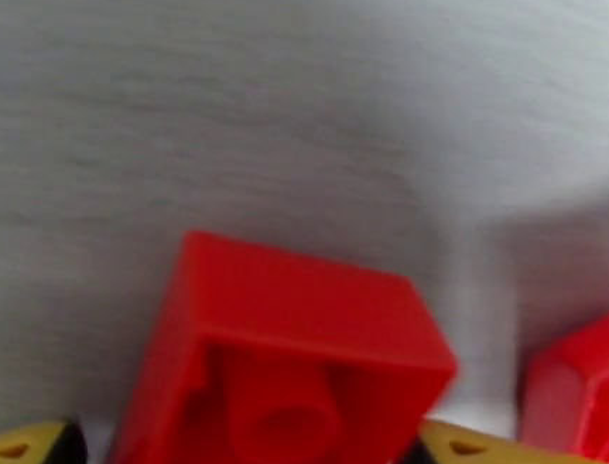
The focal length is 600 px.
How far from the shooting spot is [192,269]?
0.221ft

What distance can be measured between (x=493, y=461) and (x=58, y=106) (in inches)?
2.98

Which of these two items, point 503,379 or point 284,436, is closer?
point 284,436

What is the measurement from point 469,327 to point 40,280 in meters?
0.068

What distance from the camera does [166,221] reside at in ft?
0.244

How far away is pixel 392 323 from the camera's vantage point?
0.225 ft

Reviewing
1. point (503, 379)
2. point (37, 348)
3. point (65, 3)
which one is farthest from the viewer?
point (503, 379)

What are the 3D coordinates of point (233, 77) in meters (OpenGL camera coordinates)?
(-0.008, 0.018, -0.067)

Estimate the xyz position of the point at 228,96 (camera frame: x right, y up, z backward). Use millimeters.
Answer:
(-9, 16, -68)

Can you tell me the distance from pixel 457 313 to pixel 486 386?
2.3cm

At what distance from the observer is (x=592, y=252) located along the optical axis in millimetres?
96

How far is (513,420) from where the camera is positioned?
0.115 meters

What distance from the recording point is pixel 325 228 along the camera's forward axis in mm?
80

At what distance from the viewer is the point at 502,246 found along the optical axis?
0.295 ft

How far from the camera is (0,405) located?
0.084 m

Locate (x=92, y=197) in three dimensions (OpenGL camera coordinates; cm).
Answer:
(-2.6, 0.4, -7.1)

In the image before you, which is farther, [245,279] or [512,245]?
[512,245]

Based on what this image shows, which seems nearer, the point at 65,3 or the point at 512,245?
the point at 65,3

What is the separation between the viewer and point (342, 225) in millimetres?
81

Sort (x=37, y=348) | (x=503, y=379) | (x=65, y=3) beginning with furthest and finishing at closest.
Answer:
(x=503, y=379)
(x=37, y=348)
(x=65, y=3)

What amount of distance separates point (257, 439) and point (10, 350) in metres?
0.042

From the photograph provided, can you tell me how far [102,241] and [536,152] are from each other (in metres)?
0.063

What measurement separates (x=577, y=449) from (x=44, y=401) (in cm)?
8.8
